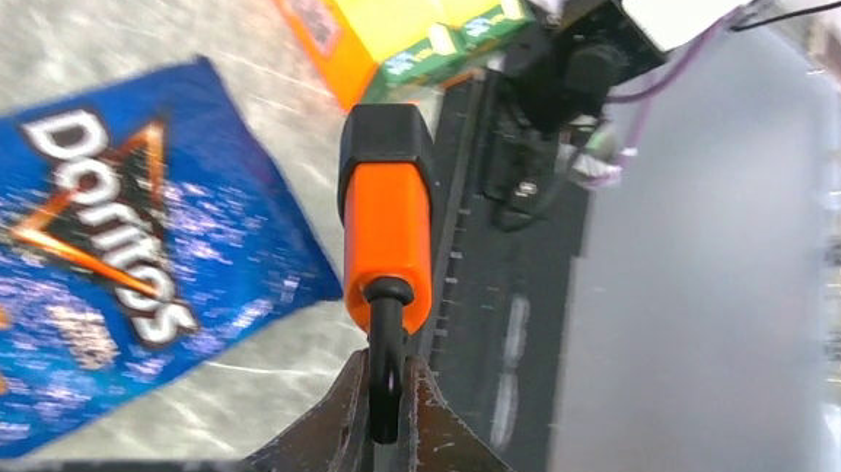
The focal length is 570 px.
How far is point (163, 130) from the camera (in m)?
0.32
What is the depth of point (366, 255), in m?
0.12
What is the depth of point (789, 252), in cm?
64.7
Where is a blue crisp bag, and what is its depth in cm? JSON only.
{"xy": [133, 236], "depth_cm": 30.9}
